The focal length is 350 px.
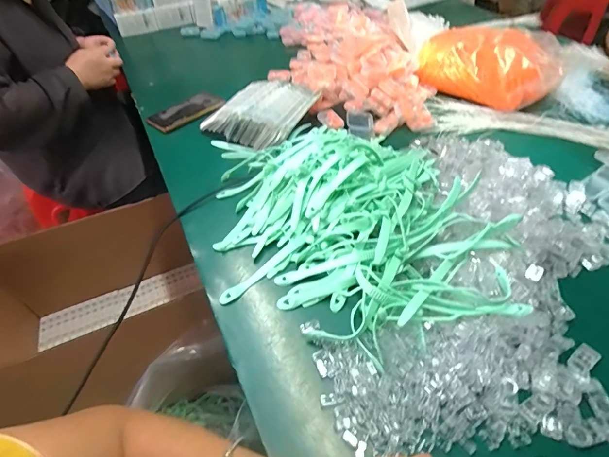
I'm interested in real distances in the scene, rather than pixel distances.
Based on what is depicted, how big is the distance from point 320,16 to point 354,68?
1.260 feet

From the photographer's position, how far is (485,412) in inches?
13.82

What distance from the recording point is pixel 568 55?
803mm

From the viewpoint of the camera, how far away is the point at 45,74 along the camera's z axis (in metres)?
0.769

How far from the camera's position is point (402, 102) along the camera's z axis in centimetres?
72.9

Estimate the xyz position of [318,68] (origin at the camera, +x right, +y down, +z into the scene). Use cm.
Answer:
(3.0, -34.8, 75.8)

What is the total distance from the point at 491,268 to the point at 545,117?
1.583ft

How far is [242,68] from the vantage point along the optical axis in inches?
47.04

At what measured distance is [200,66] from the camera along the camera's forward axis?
1153 millimetres

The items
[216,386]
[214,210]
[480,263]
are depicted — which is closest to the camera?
[480,263]

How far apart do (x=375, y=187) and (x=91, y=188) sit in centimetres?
78.7

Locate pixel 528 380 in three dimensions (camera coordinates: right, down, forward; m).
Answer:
(0.238, 0.161, 0.371)

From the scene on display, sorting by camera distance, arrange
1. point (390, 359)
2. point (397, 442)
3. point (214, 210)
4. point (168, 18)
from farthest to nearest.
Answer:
point (168, 18)
point (214, 210)
point (390, 359)
point (397, 442)

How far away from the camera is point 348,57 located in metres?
0.795

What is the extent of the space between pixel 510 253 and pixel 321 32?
0.854 m

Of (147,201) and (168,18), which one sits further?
(168,18)

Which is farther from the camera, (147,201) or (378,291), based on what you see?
(147,201)

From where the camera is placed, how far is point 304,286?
1.490 feet

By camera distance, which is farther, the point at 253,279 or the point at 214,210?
the point at 214,210

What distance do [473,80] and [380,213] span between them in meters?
0.478

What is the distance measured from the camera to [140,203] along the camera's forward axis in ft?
3.020

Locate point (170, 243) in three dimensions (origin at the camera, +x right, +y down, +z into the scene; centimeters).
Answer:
(-42.1, 4.6, 109.2)

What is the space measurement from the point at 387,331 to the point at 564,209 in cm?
36.6
